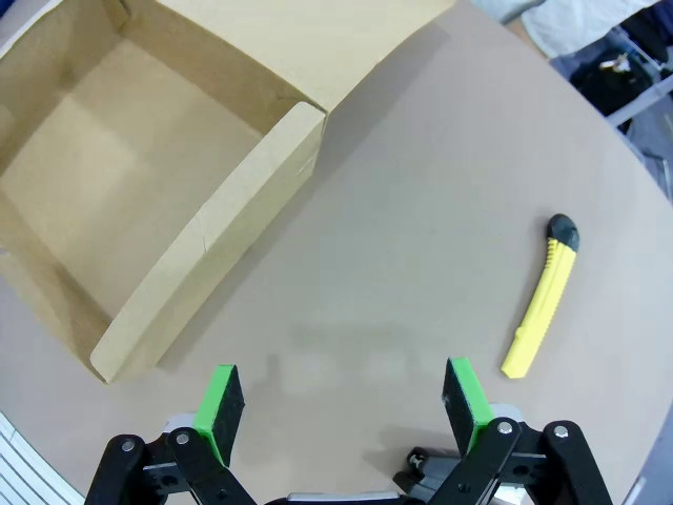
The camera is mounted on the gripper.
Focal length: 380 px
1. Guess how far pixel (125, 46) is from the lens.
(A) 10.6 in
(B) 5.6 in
(A) 10.6 in
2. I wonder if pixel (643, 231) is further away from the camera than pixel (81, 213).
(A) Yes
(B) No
(A) Yes
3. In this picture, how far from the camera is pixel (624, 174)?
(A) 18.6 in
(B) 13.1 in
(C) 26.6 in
(B) 13.1 in
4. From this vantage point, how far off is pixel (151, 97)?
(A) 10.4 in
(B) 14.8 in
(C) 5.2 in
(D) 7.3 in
(A) 10.4 in
